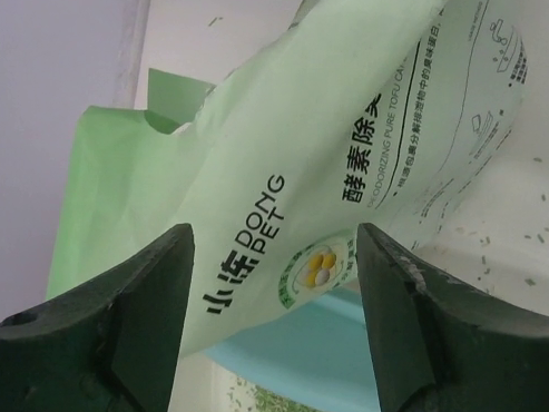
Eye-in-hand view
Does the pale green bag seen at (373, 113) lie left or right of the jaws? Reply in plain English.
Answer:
Measured against the claw, the pale green bag seen at (373, 113) lies right.
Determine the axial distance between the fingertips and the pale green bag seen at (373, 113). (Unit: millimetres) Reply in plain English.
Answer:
To be level with the pale green bag seen at (373, 113), the gripper must still advance 58 mm.
